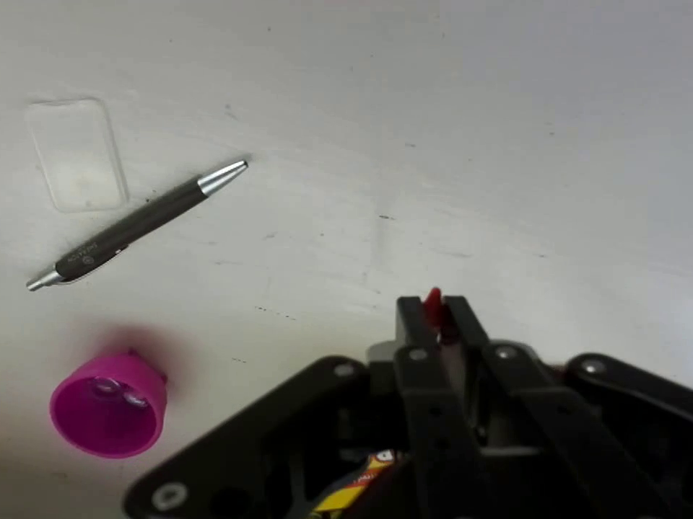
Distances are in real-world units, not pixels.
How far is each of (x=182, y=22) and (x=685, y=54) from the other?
0.724 feet

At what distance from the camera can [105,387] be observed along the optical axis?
11.96 inches

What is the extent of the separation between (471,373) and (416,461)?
5.5 cm

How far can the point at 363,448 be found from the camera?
12.3 centimetres

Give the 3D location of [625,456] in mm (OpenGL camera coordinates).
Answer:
(45, -32, -87)

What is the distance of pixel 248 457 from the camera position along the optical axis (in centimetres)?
9.3

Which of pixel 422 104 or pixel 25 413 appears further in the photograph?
pixel 25 413

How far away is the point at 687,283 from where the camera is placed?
288mm

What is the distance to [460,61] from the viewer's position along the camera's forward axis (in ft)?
0.776

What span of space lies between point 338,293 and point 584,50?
16.3 centimetres

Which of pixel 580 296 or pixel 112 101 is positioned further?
pixel 580 296

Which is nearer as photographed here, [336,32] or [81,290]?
[336,32]

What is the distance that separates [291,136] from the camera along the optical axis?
250 mm

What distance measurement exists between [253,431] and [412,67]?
18.7cm

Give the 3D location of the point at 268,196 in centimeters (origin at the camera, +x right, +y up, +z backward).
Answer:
(-3.9, 3.1, -26.3)

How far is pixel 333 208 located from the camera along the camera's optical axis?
0.266 m

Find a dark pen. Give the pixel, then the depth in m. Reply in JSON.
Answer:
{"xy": [133, 223], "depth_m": 0.261}

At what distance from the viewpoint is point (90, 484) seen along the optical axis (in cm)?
34.7
